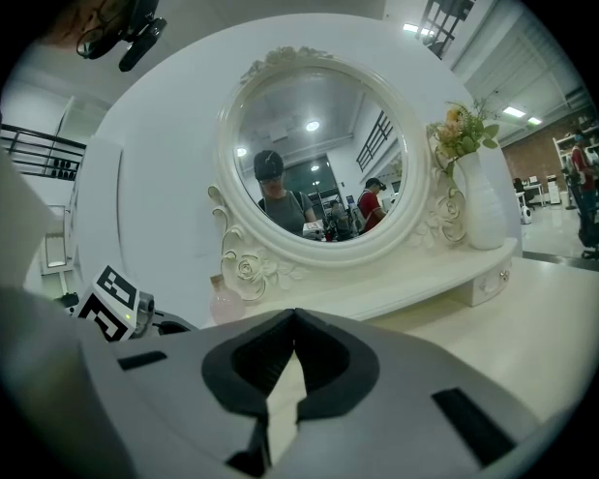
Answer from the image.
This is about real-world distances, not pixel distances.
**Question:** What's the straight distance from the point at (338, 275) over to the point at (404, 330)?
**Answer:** 174 millimetres

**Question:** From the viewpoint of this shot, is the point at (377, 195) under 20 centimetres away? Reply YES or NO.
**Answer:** NO

